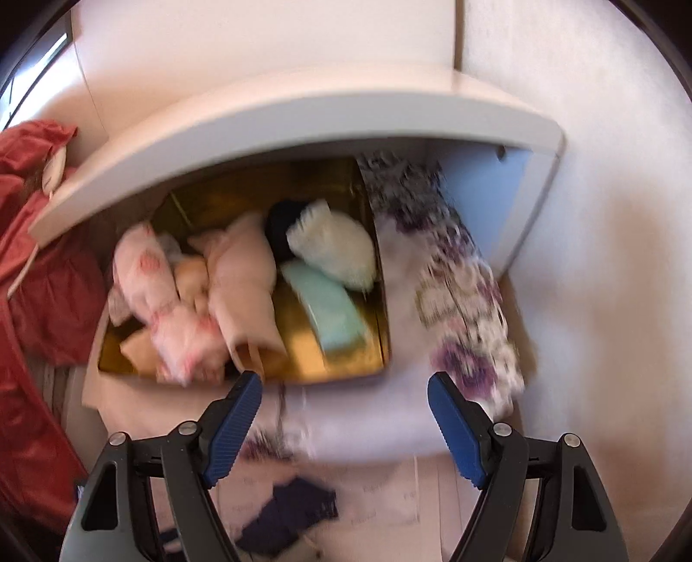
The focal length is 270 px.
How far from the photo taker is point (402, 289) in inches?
10.46

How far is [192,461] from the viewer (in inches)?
2.02

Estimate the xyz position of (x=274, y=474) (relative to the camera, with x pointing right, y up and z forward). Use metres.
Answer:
(-0.083, -0.207, 0.252)

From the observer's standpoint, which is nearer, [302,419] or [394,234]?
[302,419]

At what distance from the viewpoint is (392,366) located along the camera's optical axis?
22.5 cm

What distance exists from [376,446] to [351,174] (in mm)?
329

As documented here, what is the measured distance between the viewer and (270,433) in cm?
19.6

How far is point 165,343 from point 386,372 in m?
0.191

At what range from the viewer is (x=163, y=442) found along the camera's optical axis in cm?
5.3

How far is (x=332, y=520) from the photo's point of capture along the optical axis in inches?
8.84

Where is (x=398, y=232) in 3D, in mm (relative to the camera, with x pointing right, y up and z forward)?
(61, 76, 295)

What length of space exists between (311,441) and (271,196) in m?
0.324

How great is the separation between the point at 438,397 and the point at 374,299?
0.154 m

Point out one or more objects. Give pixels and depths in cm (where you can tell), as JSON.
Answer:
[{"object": "gold tin", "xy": [346, 359], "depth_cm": 21.9}, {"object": "white shelf", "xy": [302, 116]}, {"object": "navy cloth", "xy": [295, 510], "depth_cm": 22.4}, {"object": "purple floral cloth", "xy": [457, 277]}]

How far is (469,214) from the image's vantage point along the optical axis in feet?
0.893

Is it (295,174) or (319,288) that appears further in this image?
(295,174)

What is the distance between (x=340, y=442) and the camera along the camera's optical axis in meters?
0.193
